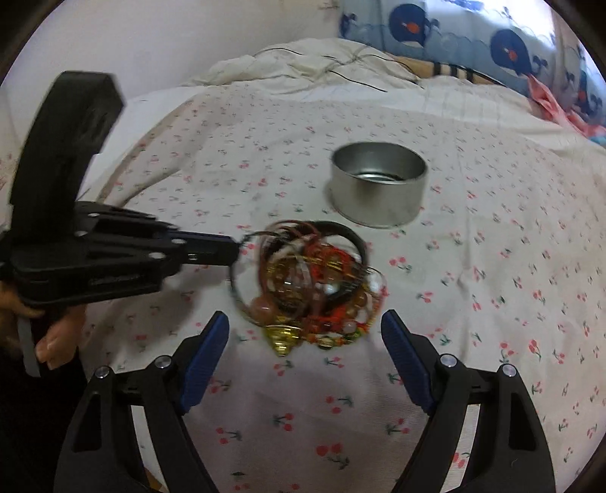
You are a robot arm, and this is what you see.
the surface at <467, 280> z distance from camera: 15.6 centimeters
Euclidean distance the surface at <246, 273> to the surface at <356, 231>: 10.5 centimeters
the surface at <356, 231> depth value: 21.1 centimeters
